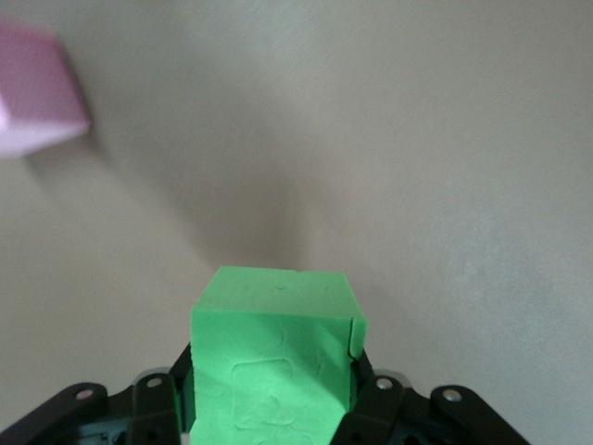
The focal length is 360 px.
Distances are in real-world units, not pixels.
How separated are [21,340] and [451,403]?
0.345m

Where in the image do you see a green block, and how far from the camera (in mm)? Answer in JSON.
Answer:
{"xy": [274, 357], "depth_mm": 122}

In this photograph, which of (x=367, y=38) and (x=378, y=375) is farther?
(x=367, y=38)

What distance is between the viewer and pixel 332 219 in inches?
9.26

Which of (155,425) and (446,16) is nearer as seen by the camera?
(155,425)

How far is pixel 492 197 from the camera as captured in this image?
0.713 ft

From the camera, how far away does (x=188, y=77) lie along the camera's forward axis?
22.4cm

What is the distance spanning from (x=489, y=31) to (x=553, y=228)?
12.1cm

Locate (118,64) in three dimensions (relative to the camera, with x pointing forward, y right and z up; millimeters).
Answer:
(228, -116, 104)

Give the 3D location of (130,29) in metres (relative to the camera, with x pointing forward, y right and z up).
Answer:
(0.221, -0.105, 0.123)

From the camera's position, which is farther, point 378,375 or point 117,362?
point 117,362

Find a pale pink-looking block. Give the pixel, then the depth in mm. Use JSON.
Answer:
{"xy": [37, 93], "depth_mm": 205}

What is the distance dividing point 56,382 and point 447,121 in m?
0.369

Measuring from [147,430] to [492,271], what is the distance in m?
0.217

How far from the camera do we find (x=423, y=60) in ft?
0.666

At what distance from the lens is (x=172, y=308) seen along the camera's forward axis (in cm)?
27.1

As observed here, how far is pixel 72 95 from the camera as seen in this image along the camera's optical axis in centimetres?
23.0

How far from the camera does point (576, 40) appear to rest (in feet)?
0.625

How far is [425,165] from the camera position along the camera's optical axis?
21.8 cm
